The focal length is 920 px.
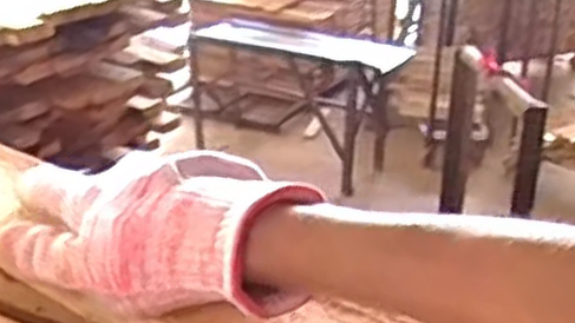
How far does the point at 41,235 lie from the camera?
0.425 meters

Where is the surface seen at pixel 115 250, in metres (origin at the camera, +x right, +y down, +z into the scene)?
(-0.073, 0.038, 0.391)

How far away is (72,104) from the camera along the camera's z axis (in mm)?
934

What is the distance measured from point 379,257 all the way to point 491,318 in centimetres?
4.9

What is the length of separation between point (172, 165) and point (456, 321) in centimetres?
14.4

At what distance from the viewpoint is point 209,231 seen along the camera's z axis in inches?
14.72

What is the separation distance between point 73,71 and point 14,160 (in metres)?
0.425

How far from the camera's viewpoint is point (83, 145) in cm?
98.6

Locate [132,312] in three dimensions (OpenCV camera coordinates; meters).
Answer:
(-0.068, 0.067, 0.402)

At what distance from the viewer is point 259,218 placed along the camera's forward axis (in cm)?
36.9

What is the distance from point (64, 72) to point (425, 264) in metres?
0.665

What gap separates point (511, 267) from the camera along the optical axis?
1.100 feet

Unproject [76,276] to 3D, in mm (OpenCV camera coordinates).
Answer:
(-92, 51, 403)

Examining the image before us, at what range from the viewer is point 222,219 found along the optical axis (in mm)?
375

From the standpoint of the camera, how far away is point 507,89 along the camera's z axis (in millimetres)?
1805

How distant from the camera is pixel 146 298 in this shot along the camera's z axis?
1.293ft

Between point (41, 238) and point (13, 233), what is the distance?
0.58 inches
